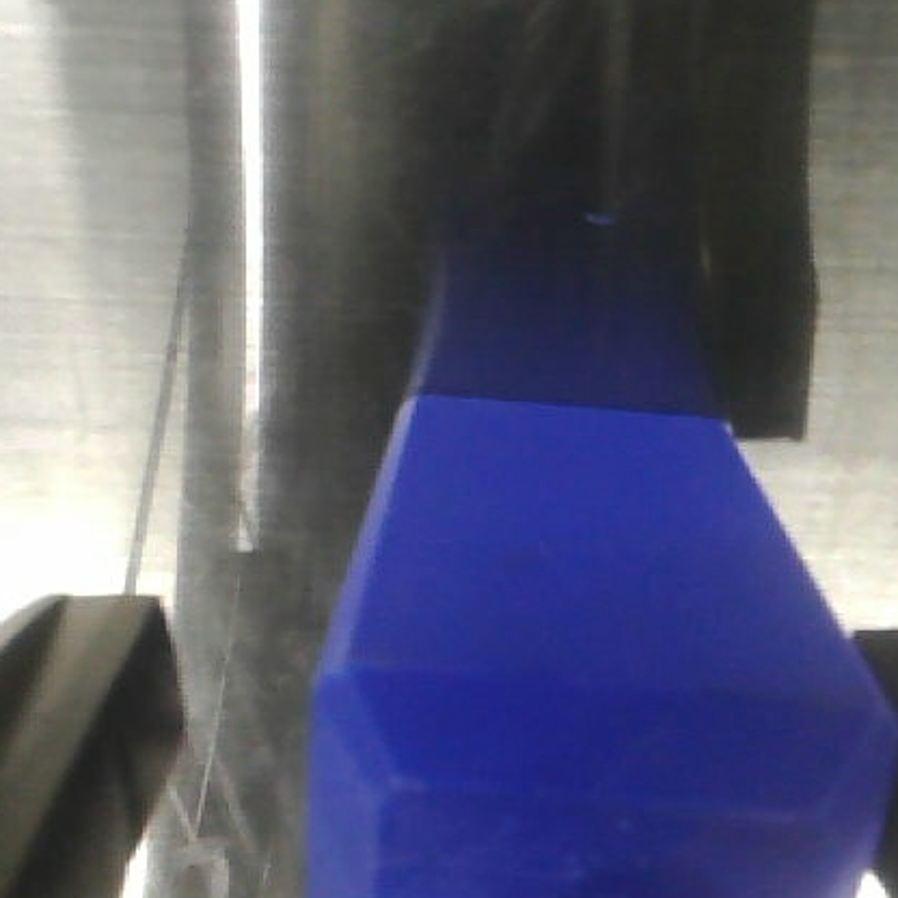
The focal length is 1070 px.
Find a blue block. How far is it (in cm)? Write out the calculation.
Location: (607, 737)
Edges: (315, 707), (896, 727)
Apparent span = √((896 - 315)² + (727 - 707)²) = 581 px
True span ≈ 4.4 cm
Distance from the camera = focal length × true span / apparent span = 1070 × 4.4 / 581 = 8.1 cm
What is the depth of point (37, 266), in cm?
13.9
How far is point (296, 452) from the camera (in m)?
0.147
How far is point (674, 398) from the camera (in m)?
0.142
